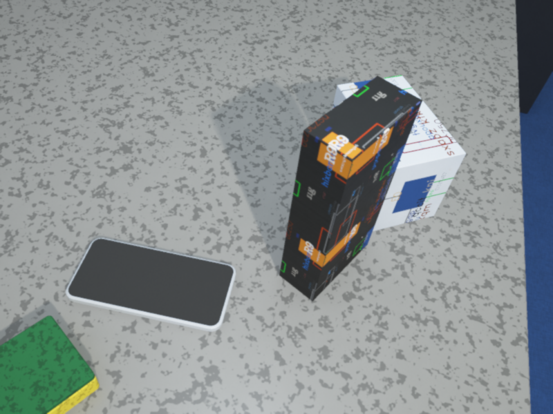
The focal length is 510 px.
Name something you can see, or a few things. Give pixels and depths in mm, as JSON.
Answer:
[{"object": "box", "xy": [344, 182], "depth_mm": 348}, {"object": "phone", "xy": [153, 284], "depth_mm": 461}]

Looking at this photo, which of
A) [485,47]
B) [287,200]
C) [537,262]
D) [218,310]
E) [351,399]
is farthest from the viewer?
[537,262]

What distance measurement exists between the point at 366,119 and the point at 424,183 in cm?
16.4

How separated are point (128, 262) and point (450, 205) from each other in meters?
0.347

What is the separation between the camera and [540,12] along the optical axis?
5.908 feet

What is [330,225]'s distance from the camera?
0.387 meters

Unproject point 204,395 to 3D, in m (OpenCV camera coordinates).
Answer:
(-0.058, 0.151, 0.410)

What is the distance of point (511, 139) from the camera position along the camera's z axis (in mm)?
648

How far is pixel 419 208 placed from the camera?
1.735 ft

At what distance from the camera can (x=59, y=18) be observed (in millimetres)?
734

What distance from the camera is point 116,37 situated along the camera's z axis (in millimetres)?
716

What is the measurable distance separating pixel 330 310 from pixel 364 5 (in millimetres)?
571

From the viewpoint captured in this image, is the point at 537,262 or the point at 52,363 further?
the point at 537,262

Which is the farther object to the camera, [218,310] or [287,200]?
[287,200]

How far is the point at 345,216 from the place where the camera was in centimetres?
39.4

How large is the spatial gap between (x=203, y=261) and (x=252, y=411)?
14.3 centimetres

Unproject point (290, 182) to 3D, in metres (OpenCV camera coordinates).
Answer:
(0.016, -0.027, 0.567)

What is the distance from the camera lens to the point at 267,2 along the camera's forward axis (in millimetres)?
815
